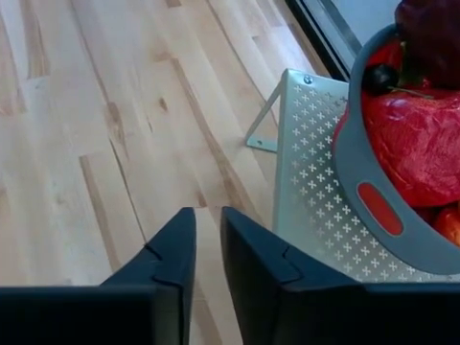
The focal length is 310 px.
[request] Right or left: which way to slide the gripper toward the bowl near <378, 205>? Answer in a sentence.
[reply] For alignment with the bowl, the direction of travel is right.
[request] From the camera, how far is the bowl? Answer in a sentence.
[reply] The estimated depth of the bowl from the camera is 17.9 cm.
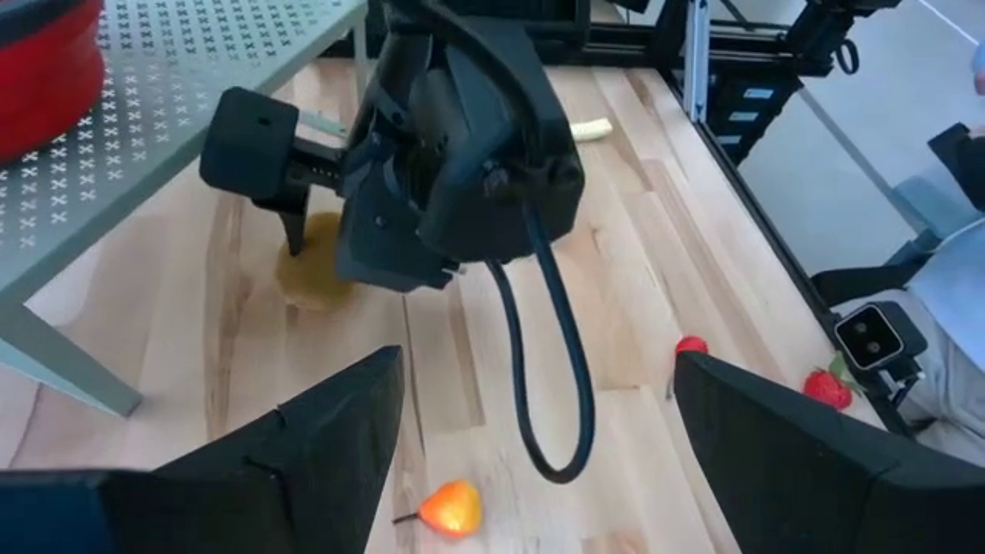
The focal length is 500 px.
[request] Right or left: which way to slide the gripper toward the perforated grey stand near <185, 108>? Answer in a sentence.
[reply] For alignment with the perforated grey stand near <185, 108>, the direction of travel is left.
[request] From the camera, how far is the perforated grey stand near <185, 108>? Answer in a sentence.
[reply] The estimated depth of the perforated grey stand near <185, 108> from the camera is 27.2 cm.
